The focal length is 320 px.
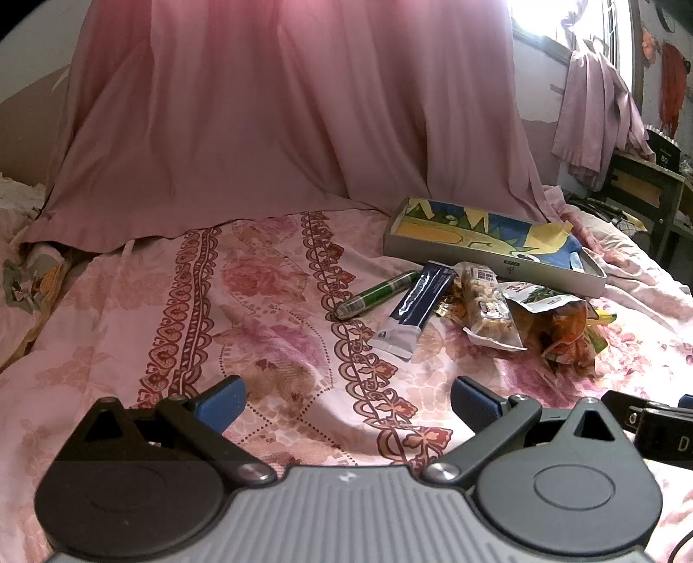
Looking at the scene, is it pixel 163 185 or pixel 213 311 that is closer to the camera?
pixel 213 311

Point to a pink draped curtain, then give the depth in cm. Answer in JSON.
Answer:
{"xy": [280, 108], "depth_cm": 54.2}

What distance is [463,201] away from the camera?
2.396 feet

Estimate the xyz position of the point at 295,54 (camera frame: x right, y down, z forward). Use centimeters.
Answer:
(-9.8, -44.9, 45.1)

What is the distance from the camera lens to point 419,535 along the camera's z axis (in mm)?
42

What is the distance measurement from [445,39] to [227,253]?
65.5 centimetres

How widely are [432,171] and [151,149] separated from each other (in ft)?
1.947

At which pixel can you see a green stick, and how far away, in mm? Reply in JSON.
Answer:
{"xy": [374, 295], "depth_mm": 350}

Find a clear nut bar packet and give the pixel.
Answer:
(484,306)

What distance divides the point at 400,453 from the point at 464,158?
713 mm

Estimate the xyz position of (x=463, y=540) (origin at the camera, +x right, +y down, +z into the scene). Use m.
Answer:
(0.019, 0.040, 0.040)

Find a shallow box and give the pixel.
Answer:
[497,265]

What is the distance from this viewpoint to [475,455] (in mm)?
65

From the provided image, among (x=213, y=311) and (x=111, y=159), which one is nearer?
(x=213, y=311)

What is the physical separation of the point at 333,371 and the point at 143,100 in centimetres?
51.6

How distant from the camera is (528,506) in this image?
1.71 inches

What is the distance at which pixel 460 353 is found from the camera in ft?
0.974

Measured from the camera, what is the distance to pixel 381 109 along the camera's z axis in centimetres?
58.7

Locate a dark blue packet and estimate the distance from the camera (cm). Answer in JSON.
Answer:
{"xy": [417, 310], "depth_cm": 33.4}

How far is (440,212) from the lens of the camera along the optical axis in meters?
0.619

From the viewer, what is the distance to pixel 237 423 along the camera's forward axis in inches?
8.16

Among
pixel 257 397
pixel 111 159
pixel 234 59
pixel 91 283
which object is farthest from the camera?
pixel 234 59
